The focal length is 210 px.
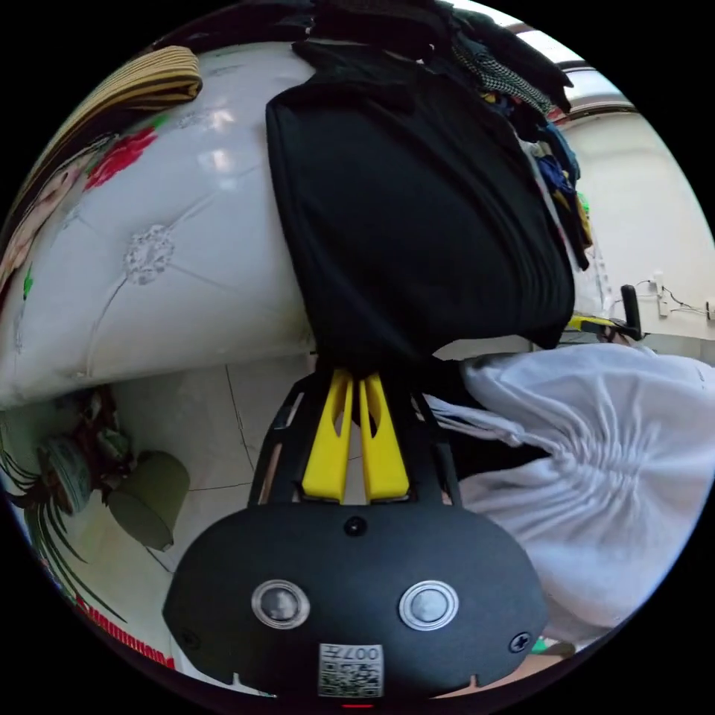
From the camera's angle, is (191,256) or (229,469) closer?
(191,256)

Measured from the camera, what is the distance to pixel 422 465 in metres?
0.07

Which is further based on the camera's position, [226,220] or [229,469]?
[229,469]

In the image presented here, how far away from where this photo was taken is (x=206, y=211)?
3.17 inches

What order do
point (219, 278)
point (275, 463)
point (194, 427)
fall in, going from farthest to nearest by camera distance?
1. point (194, 427)
2. point (219, 278)
3. point (275, 463)

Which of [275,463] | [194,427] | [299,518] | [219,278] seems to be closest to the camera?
[299,518]

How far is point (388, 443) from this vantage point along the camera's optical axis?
0.249ft

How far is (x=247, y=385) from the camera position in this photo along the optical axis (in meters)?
0.94

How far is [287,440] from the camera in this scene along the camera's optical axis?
74 millimetres

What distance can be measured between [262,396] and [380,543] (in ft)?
3.47

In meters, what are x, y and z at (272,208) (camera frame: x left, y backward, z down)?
(0.050, -0.094, -0.088)

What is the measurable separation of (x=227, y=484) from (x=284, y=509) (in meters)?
1.25

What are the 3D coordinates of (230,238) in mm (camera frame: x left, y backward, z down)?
(73, -91, -70)

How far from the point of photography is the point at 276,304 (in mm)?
117

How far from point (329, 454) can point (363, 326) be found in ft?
0.19

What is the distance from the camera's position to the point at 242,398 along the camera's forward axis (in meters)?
0.93

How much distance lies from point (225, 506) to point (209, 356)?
1289mm

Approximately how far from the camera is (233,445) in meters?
0.91

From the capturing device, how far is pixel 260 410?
96.7 centimetres

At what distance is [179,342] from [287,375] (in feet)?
3.11

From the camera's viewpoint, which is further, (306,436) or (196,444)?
(196,444)

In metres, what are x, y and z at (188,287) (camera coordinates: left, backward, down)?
(0.097, -0.089, -0.043)

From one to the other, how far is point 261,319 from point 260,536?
113 mm
